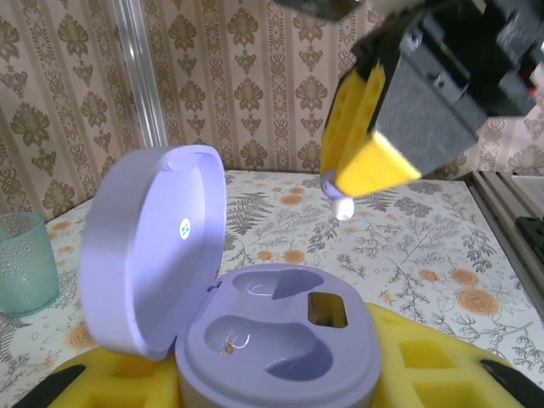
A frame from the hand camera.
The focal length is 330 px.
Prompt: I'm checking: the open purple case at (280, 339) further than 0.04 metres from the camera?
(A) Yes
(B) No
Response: A

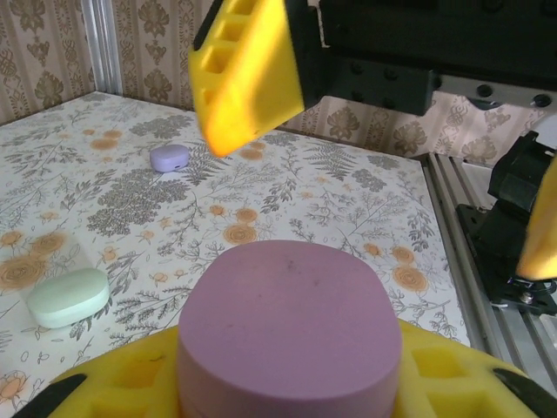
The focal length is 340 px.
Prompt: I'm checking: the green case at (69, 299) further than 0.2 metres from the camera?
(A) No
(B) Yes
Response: B

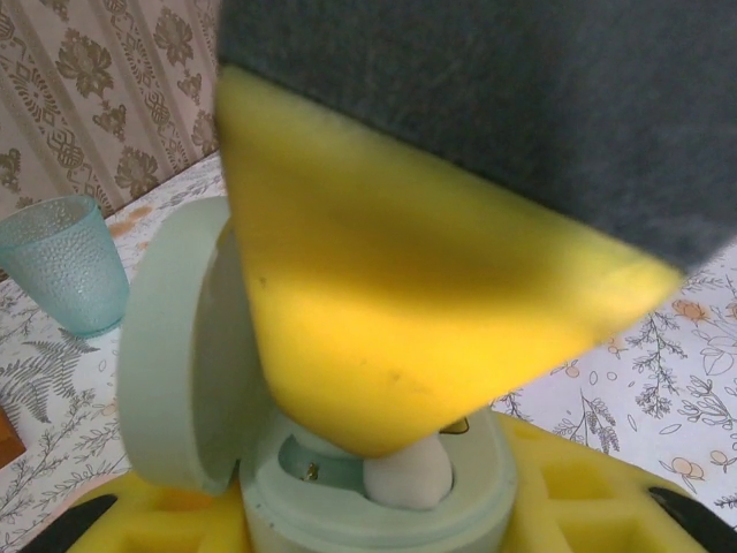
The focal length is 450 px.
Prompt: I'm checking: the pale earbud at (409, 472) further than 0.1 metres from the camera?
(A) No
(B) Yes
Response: A

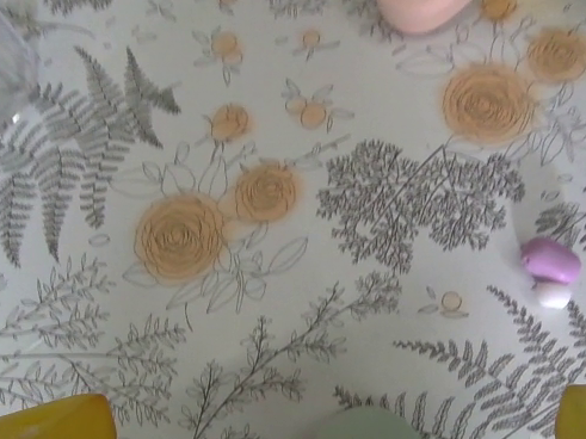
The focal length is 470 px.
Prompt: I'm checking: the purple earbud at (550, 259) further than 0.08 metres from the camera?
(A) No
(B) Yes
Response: B

